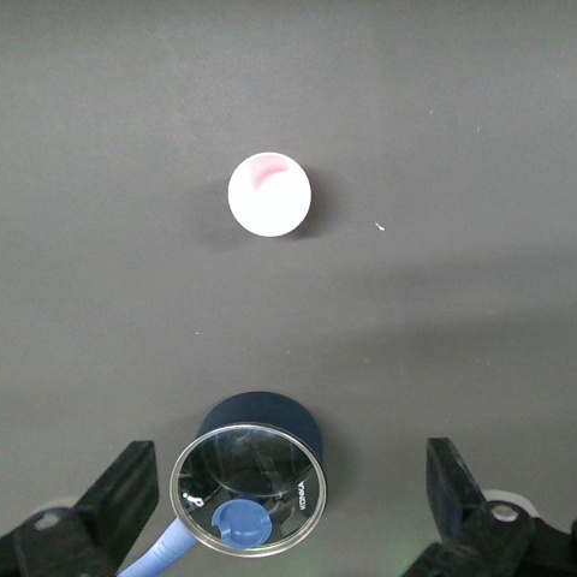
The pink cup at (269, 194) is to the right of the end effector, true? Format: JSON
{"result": false}
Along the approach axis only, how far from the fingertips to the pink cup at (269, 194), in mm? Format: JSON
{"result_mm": 351}
